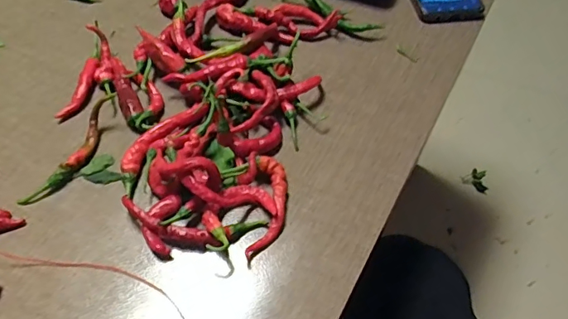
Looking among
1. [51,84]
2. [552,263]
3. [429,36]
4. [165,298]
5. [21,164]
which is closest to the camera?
[165,298]

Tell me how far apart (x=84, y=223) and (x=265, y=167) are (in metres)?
0.160

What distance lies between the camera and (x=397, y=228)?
1129mm

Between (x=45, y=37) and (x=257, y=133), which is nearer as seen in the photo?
(x=257, y=133)

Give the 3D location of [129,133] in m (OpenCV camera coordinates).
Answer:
(-0.148, -0.024, 0.476)

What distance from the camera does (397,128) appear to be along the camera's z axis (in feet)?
1.580

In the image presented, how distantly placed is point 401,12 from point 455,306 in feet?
1.123

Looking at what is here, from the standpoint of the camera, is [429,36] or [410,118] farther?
[429,36]

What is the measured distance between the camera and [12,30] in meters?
0.561

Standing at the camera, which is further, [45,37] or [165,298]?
[45,37]

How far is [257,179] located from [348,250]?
0.333ft

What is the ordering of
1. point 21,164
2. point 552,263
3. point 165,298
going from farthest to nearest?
point 552,263 → point 21,164 → point 165,298

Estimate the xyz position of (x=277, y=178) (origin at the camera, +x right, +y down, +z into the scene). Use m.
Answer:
(-0.005, 0.017, 0.424)

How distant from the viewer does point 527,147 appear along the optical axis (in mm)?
1451

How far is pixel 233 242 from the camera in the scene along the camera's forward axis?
401 mm

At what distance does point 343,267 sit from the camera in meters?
0.390

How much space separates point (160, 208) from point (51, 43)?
0.266 m

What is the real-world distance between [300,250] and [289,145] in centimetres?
10.9

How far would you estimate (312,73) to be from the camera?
20.72 inches

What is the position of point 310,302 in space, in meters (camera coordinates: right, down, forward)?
(0.020, 0.110, 0.372)

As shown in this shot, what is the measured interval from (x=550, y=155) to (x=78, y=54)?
1.281 metres

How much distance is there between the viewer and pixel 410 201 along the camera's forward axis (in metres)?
1.134

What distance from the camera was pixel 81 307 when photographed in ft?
1.214
